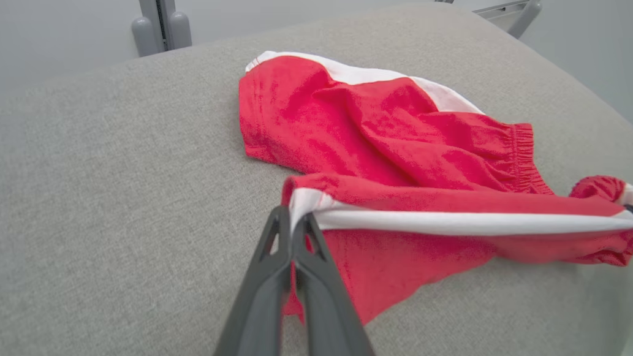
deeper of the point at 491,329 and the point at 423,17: point at 423,17
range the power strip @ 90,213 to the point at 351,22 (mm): Not in view.
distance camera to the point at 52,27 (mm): 460
